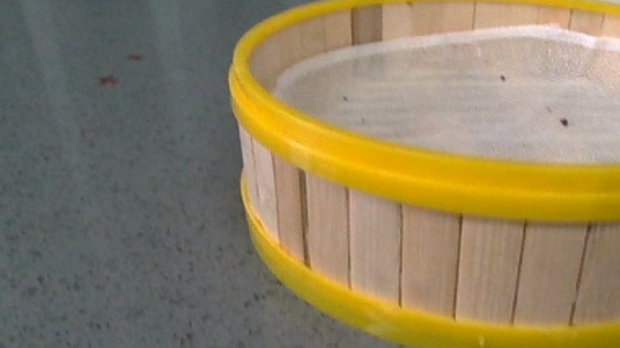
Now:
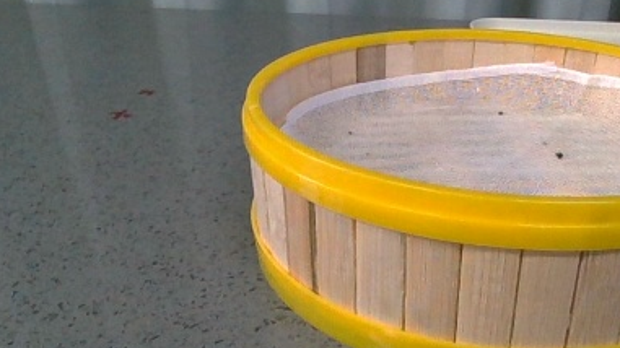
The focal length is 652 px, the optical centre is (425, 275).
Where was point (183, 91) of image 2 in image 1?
[172, 56]
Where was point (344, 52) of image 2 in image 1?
[338, 13]
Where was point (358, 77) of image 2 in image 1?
[354, 39]
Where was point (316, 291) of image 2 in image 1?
[308, 265]
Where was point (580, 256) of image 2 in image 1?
[587, 227]
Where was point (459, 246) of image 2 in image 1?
[459, 216]
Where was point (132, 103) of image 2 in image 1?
[119, 68]
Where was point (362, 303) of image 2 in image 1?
[356, 277]
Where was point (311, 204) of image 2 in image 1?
[302, 172]
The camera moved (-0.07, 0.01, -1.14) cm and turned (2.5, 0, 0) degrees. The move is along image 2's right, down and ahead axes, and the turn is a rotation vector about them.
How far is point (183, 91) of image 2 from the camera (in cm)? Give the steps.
In image 1: (172, 56)
Lens distortion: small
Without the rotation = (172, 56) rotated by (-2.5, 0, 0) degrees = (175, 87)
Shift in x = 175 - 183 = -8 px, too small to triangulate
Depth ≈ 45.7 cm
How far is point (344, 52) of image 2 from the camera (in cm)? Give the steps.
In image 1: (338, 13)
Lens distortion: small
Without the rotation = (338, 13) rotated by (-2.5, 0, 0) degrees = (339, 45)
Shift in y = 45 - 52 = -7 px, too small to triangulate
Depth ≈ 32.8 cm
